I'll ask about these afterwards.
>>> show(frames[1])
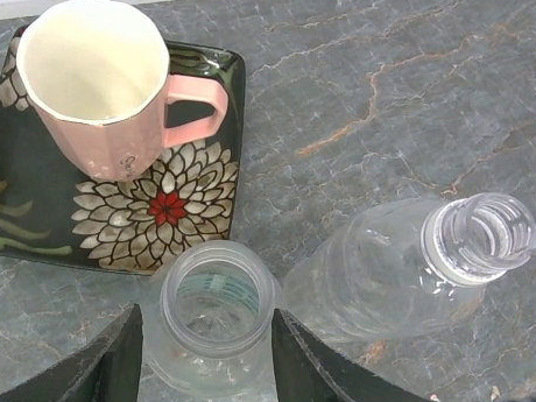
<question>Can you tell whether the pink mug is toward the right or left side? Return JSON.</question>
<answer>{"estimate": "left"}</answer>
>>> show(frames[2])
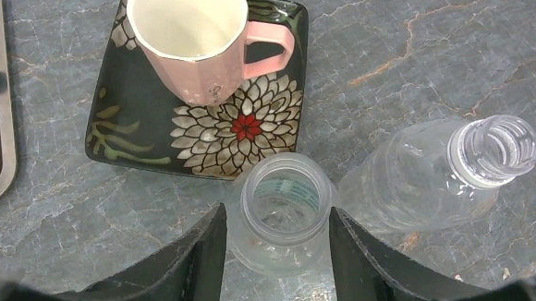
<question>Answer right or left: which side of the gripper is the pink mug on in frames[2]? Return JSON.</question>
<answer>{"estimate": "left"}</answer>
